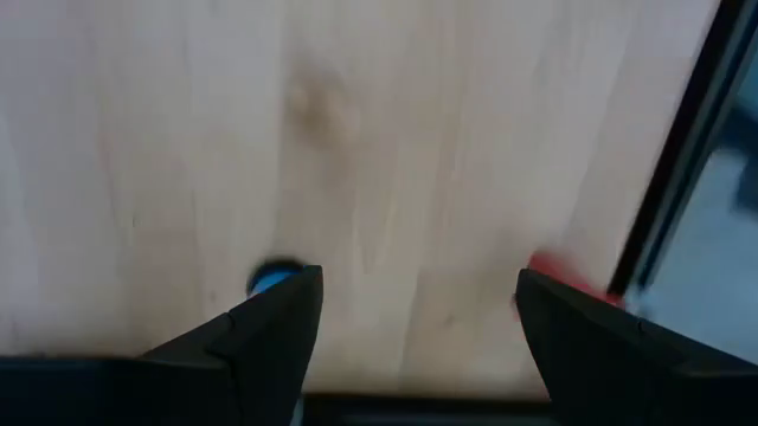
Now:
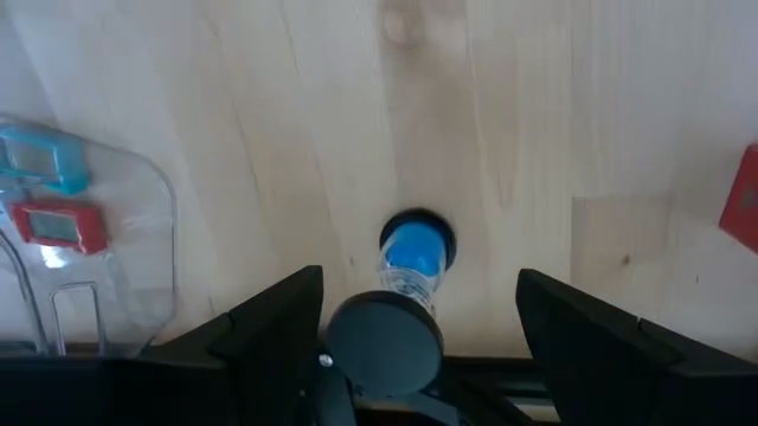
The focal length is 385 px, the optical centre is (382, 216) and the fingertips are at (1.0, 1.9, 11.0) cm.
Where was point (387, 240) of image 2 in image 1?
[258, 283]
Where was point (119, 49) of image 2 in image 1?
out of view
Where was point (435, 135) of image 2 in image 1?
[317, 200]
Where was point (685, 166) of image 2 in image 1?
[495, 256]
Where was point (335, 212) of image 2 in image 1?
[205, 249]
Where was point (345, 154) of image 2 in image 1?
[227, 198]
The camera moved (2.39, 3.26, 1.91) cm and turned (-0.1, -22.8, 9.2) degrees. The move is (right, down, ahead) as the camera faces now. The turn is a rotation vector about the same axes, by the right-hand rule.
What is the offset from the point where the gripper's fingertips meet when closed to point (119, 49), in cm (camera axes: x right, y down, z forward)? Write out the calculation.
In image 1: out of view, so can't triangulate
Depth by eye ≈ 23.5 cm
Right of the camera ≈ -16.3 cm
Down from the camera ≈ -10.4 cm
Offset = (right, down, depth) − fingertips = (-16.3, -10.4, 23.5) − (1.0, 1.9, 11.0) = (-17.3, -12.3, 12.5) cm
Between the fingers? no
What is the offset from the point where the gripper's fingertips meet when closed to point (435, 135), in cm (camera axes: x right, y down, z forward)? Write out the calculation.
In image 1: (317, 200)
Lens distortion: small
With the camera's turn undone = (317, 200) rotated by (0.1, 22.8, -9.2) degrees = (470, 197)
Shift in y = 197 − 135 = 62 px
Pixels from centre = 197 − 216 = -19 px
Depth = (focal length × move down − pixels from centre × move ahead) ÷ shift = (385 × 3.26 − (-19) × 1.91) ÷ 62 = (1255.1 − (-36.29)) ÷ 62 = 1291.39 ÷ 62 = 20.8 cm
Right of the camera = (x − centre x) × depth ÷ focal length = (435 − 382) × 20.8 ÷ 385 = 2.9 cm
Down from the camera = (y − centre y) × depth ÷ focal length = (135 − 216) × 20.8 ÷ 385 = -4.4 cm
Offset = (right, down, depth) − fingertips = (2.9, -4.4, 20.8) − (1.0, 1.9, 11.0) = (1.9, -6.3, 9.8) cm
Between the fingers? no
